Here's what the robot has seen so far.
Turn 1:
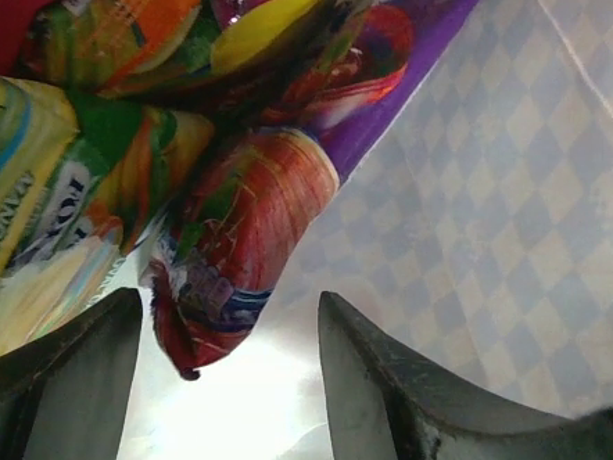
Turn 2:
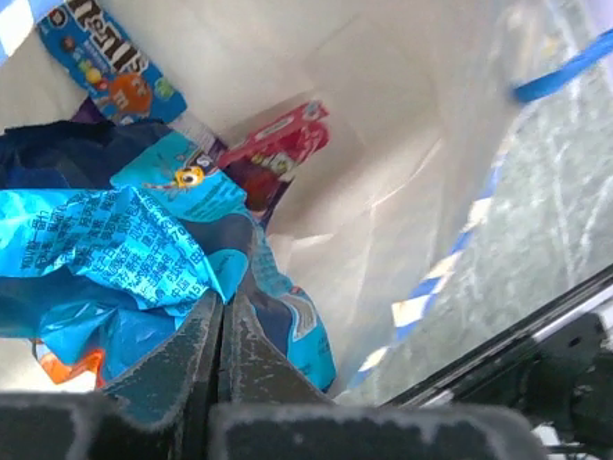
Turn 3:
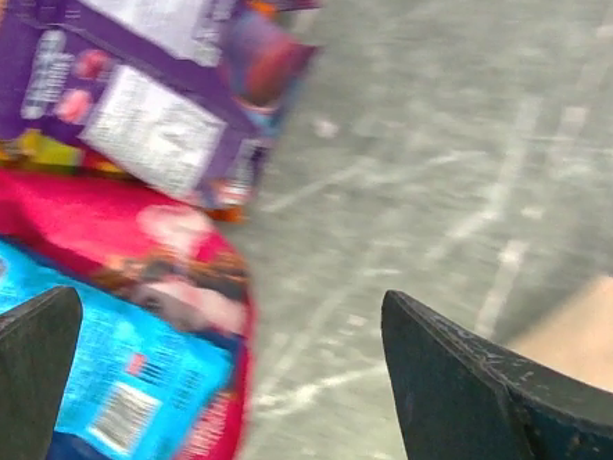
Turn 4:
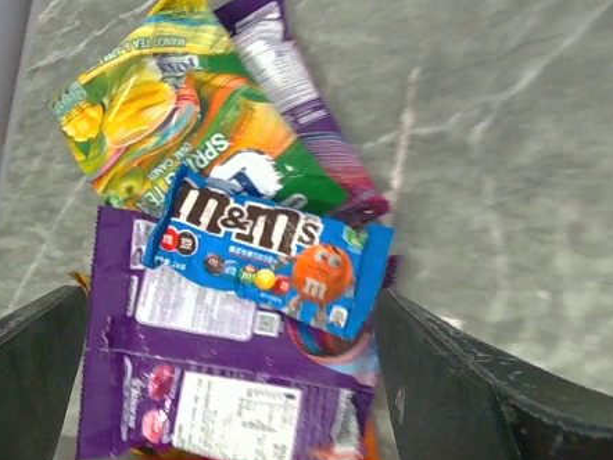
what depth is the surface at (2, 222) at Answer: Approx. 37.9 cm.
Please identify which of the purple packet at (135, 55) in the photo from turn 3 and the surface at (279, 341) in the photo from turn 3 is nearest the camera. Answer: The purple packet at (135, 55) in the photo from turn 3.
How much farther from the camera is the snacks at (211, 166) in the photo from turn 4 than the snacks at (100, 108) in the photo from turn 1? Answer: 16.8 cm.
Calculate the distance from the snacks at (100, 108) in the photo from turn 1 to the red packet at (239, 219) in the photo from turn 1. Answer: Approx. 4.5 cm.
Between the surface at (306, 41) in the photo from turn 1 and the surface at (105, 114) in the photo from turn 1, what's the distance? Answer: Approx. 7.0 cm.
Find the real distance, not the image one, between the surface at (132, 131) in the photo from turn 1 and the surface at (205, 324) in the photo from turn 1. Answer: Approx. 5.5 cm.
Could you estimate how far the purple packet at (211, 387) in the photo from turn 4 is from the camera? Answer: Approx. 27.0 cm.
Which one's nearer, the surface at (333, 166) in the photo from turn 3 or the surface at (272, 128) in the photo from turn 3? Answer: The surface at (272, 128) in the photo from turn 3.
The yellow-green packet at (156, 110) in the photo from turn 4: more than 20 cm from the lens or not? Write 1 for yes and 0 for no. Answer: 1
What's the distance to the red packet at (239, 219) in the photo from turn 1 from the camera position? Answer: Approx. 14.0 cm.
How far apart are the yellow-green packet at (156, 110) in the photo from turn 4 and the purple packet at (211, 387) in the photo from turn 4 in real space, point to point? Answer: Approx. 15.5 cm.
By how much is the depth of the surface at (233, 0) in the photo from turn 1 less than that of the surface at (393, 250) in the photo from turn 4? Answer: 19.0 cm.
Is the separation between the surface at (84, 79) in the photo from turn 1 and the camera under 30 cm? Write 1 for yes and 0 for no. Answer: 1
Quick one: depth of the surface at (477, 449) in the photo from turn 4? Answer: Approx. 9.0 cm.
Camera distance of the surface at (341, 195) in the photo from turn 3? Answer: Approx. 37.9 cm.
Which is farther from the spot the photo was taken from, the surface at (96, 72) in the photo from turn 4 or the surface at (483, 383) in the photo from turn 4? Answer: The surface at (96, 72) in the photo from turn 4.
